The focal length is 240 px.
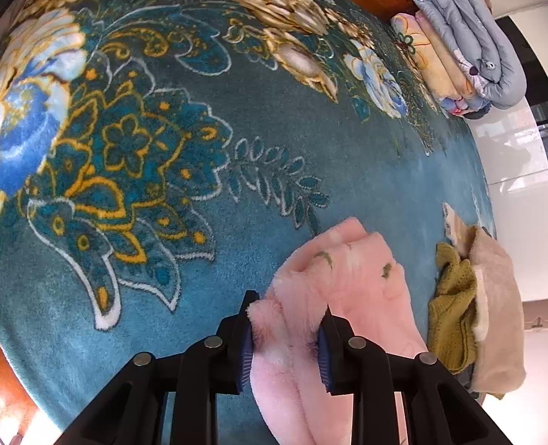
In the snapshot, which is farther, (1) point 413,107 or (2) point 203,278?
(1) point 413,107

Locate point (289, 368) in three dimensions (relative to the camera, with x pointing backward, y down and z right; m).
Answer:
(-0.094, 0.067, 0.007)

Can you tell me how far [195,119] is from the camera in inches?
6.05

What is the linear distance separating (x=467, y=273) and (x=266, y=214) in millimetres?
407

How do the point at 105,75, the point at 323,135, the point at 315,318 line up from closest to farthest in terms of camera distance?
the point at 315,318 → the point at 105,75 → the point at 323,135

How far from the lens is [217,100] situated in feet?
0.552

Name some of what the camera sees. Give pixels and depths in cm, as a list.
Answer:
- teal floral blanket [161,155]: 13.5 cm

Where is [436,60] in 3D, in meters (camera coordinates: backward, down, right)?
(-0.506, -0.547, 0.528)

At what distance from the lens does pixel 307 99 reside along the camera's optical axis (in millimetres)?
230

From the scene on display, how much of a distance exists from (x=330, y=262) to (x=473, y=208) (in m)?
0.798

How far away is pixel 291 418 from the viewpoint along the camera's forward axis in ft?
0.297

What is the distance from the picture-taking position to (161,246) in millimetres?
126

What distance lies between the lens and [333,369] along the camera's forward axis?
0.214ft

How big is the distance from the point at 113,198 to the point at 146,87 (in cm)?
8.8

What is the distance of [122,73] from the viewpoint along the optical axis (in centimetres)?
12.4

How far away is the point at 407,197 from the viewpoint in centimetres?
30.4

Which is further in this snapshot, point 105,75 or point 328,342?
point 105,75

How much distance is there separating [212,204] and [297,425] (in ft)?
0.461
